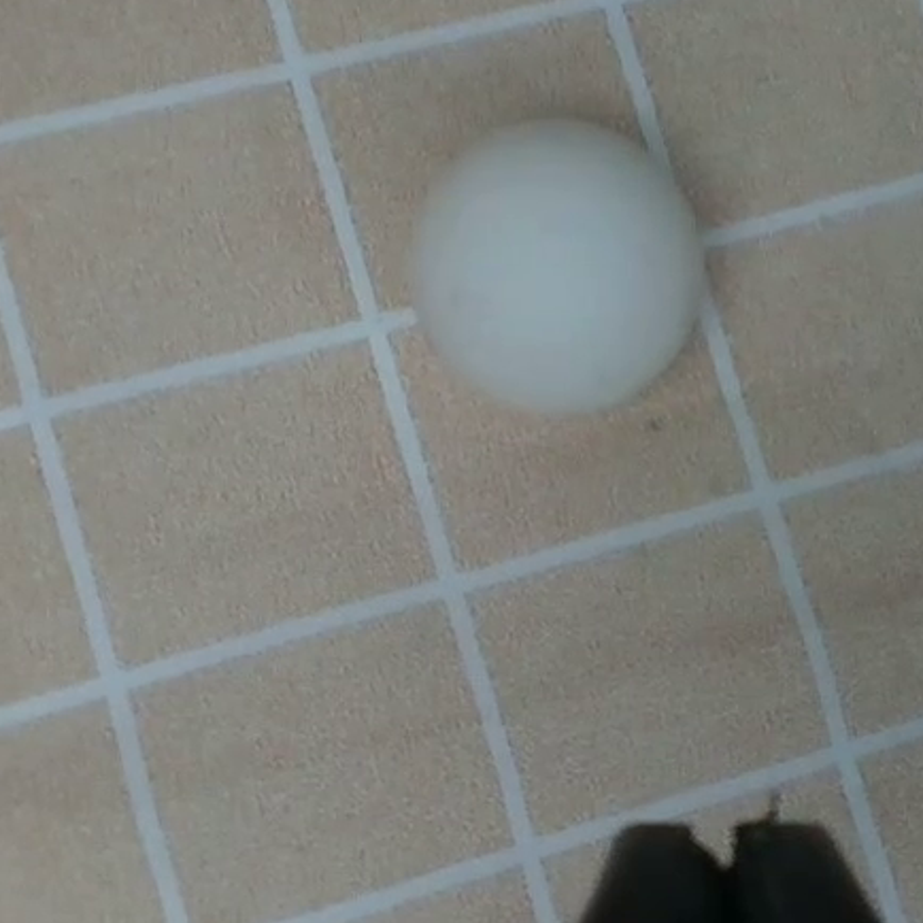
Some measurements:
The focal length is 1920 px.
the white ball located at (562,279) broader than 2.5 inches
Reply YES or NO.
NO

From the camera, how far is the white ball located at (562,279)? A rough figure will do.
10 inches

